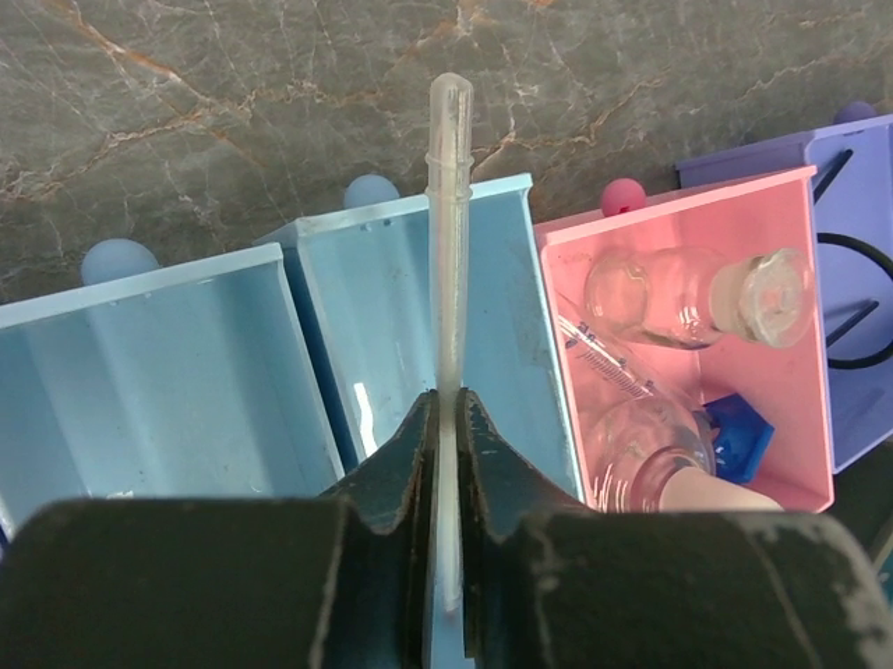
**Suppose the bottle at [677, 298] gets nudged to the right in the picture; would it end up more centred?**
no

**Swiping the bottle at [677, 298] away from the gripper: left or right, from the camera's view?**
right

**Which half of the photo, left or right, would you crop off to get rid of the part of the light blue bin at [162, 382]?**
left

